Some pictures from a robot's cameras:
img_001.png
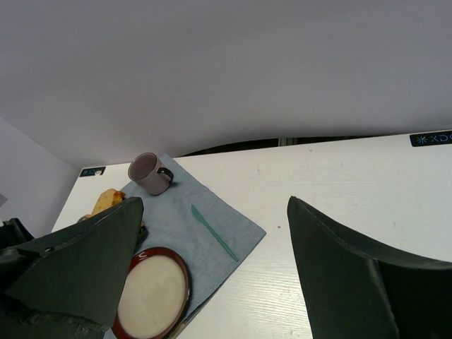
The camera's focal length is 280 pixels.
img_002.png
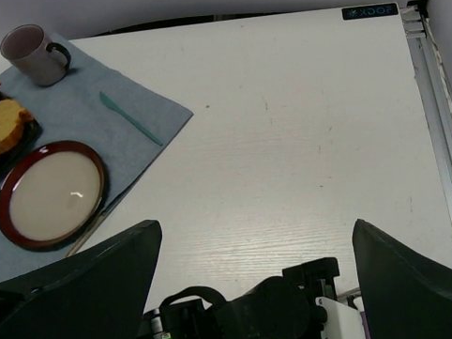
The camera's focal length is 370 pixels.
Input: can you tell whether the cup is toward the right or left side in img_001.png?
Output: Left
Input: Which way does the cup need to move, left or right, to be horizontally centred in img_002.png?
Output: Right
